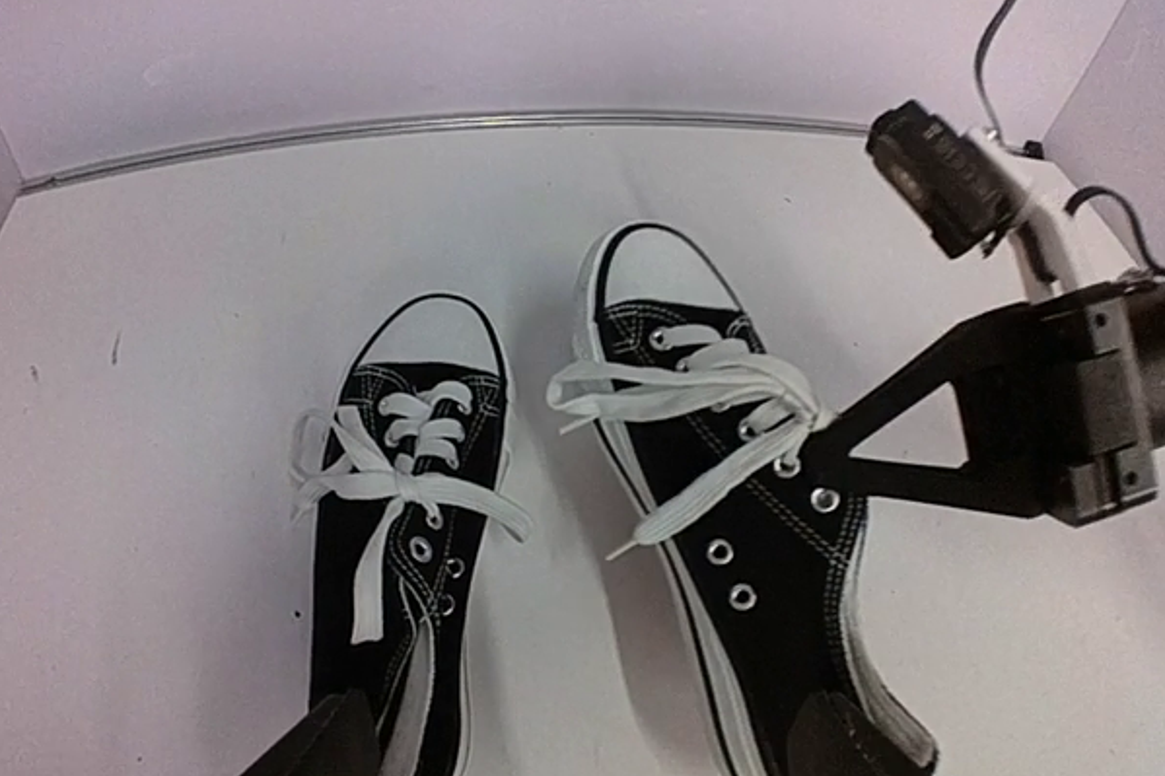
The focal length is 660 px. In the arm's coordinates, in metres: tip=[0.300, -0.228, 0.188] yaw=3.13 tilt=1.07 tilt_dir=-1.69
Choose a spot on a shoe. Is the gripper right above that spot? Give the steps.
Shoe: at (403, 487)
Going straight down, the gripper lands at: (510, 775)
Error right in the picture ≈ -0.050 m
Error up in the picture ≈ 0.097 m
Picture right, in the arm's axes = (cos(yaw), sin(yaw)) = (cos(3.13), sin(3.13)) = (-1.000, 0.012)
Picture up, in the arm's axes = (-sin(yaw), cos(yaw)) = (-0.012, -1.000)
Move = error right × picture right + error up × picture up = -0.050 × (-1.000, 0.012) + 0.097 × (-0.012, -1.000) = (0.049, -0.098) m
Goal = tip + move = (0.300, -0.228) + (0.049, -0.098) = (0.349, -0.326) m
Length of the move = √(0.049² + (-0.098)²) = 0.110 m
Lined up (within 0.02 m)? 0.110 ≥ 0.02, so no
